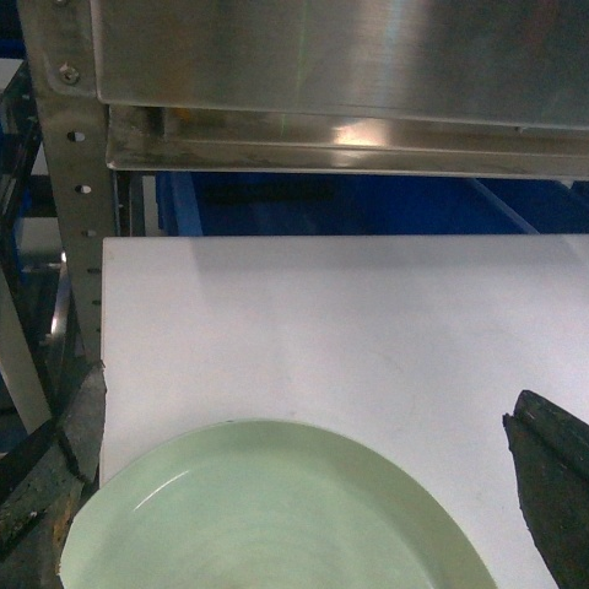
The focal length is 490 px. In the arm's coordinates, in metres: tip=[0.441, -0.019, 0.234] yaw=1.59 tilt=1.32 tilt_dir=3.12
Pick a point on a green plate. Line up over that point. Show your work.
Green plate: at (260, 515)
Spot straight below the gripper: below the image
Gap right in the image ≈ 0.011 m
Gap up in the image ≈ 0.037 m
Image right, in the arm's axes = (cos(yaw), sin(yaw)) = (cos(1.59), sin(1.59)) = (-0.019, 1.000)
Image up, in the arm's axes = (-sin(yaw), cos(yaw)) = (-1.000, -0.019)
Move = gap right · image right + gap up · image up = 0.011 · (-0.019, 1.000) + 0.037 · (-1.000, -0.019) = (-0.037, 0.010) m
Target = tip + move = (0.441, -0.019) + (-0.037, 0.010) = (0.404, -0.009) m
Distance to move = √((-0.037)² + 0.010²) = 0.038 m
Lined up before the move (within 0.02 m)? 0.038 ≥ 0.02, so no
